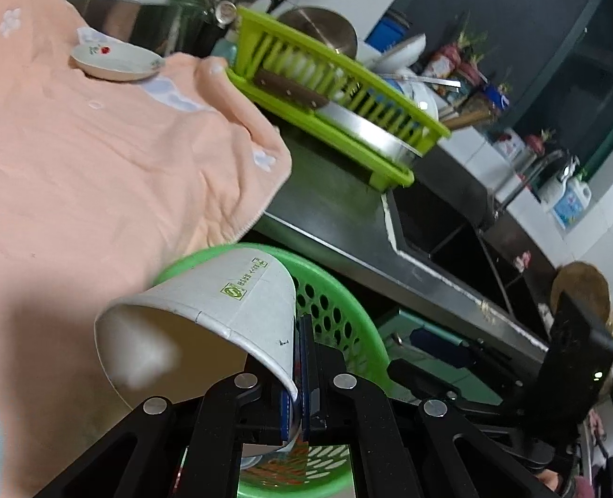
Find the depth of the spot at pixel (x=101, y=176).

0.218 metres

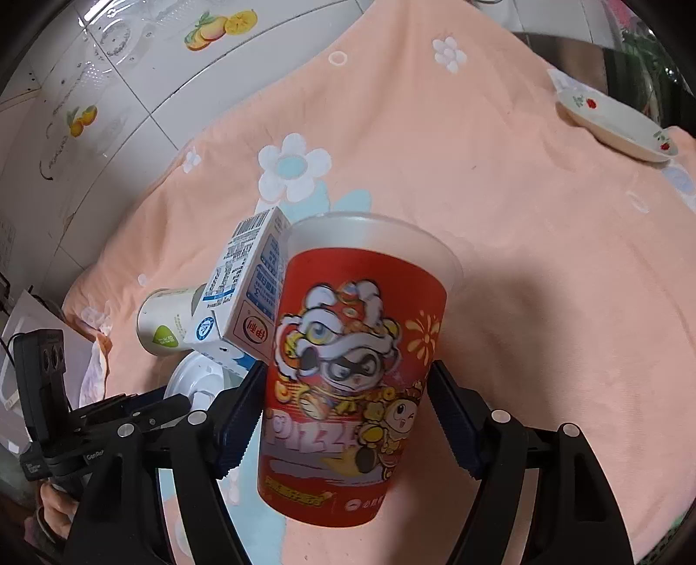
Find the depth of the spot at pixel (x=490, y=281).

0.145 metres

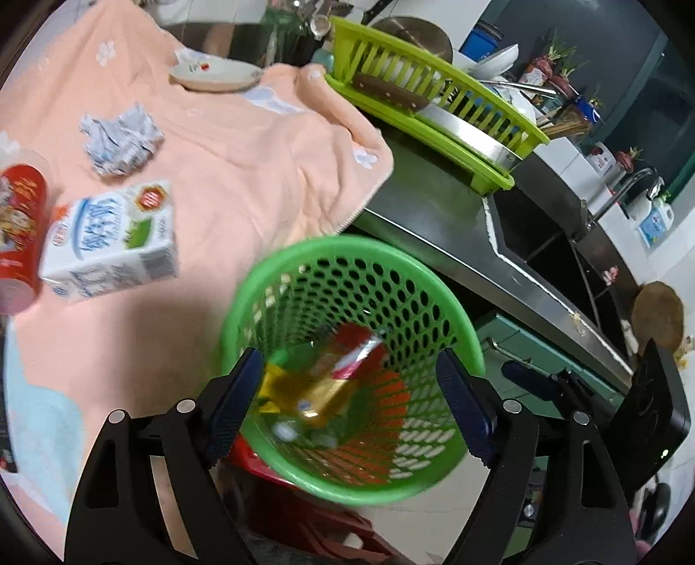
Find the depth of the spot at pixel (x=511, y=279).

0.335 metres

